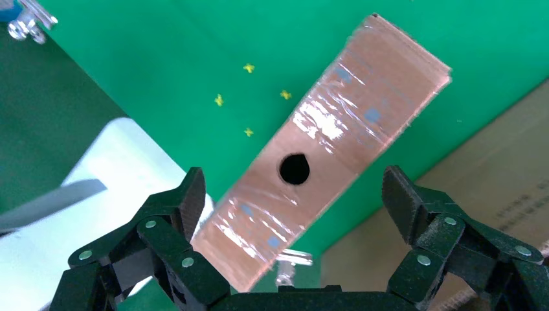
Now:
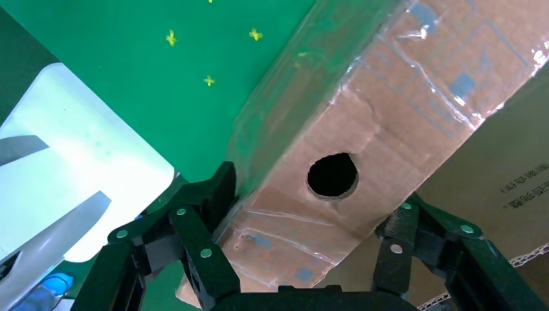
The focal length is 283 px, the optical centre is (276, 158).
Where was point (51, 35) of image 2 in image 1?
[127, 99]
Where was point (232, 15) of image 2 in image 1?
[267, 81]
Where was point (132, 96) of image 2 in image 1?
[184, 145]
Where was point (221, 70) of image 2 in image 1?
[257, 123]
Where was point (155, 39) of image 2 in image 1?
[205, 100]
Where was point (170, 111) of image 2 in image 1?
[215, 156]
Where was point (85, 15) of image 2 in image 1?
[154, 83]
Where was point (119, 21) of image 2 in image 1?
[179, 87]
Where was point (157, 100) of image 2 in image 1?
[205, 147]
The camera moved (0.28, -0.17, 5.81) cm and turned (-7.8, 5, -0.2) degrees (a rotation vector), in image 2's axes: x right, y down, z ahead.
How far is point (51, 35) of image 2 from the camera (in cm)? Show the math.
In image 1: (127, 99)
Lens distortion: small
With the camera's turn undone = (127, 99) rotated by (7.8, -5, 0.2) degrees = (87, 52)
Disparity in x = 87 - 51 = 36 px
Pixels from centre = 87 - 276 = -189 px
Depth = (focal length × move right - pixels from centre × move ahead) / disparity = (283 × 0.28 - (-189) × 5.81) / 36 = (79.24 - (-1098.09)) / 36 = 1177.33 / 36 = 32.7 cm
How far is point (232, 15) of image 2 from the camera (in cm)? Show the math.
In image 1: (267, 81)
Lens distortion: small
With the camera's turn undone = (267, 81) rotated by (7.8, -5, 0.2) degrees = (241, 37)
Disparity in y = 37 - 15 = 22 px
Pixels from centre = 37 - 158 = -121 px
Depth = (focal length × move down - pixels from centre × move ahead) / disparity = (283 × (-0.17) - (-121) × 5.81) / 22 = (-48.11 - (-703.01)) / 22 = 654.9 / 22 = 29.8 cm
